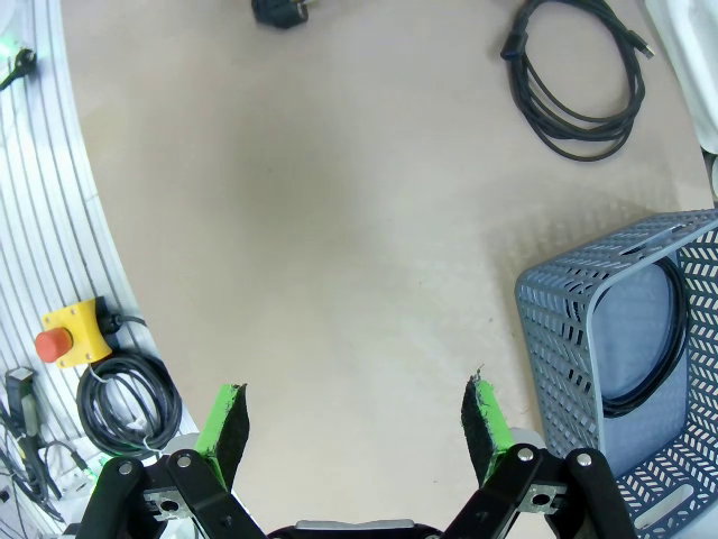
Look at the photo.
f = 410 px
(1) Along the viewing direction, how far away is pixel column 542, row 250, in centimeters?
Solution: I'd say 32.5 cm.
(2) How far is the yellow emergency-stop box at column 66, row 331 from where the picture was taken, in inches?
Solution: About 15.4 in.
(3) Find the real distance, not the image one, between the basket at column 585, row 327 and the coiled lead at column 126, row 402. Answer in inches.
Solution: Best guess: 20.7 in.
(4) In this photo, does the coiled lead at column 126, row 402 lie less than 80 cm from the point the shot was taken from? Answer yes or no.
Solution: yes
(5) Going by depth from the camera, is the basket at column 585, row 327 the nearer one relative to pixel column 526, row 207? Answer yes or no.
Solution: yes
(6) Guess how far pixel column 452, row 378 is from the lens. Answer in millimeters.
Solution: 335 mm from the camera.
